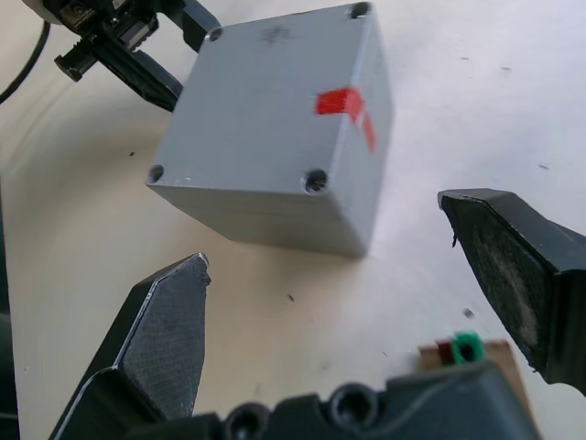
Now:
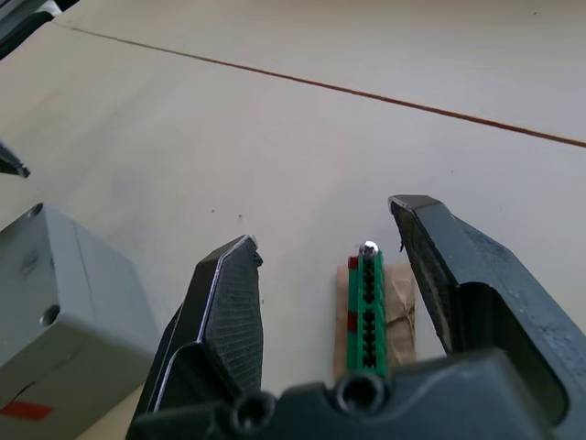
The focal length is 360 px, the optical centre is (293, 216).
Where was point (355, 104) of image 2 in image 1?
out of view
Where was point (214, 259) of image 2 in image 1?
on the gripper
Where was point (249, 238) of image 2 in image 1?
on the gripper
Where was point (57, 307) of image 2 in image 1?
moved
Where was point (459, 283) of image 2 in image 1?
on the gripper
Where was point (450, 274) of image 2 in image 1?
on the gripper
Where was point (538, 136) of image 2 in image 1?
out of view
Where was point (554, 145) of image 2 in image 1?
out of view
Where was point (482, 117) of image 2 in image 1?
out of view
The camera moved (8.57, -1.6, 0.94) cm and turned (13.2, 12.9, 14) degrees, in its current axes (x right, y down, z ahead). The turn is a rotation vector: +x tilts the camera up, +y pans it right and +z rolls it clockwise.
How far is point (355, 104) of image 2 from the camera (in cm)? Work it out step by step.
Match in image 1: out of view, so can't triangulate
Depth ≈ 19.5 cm
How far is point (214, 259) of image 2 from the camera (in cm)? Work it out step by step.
Match in image 1: it moves with the camera, so can't triangulate
Depth ≈ 8.3 cm
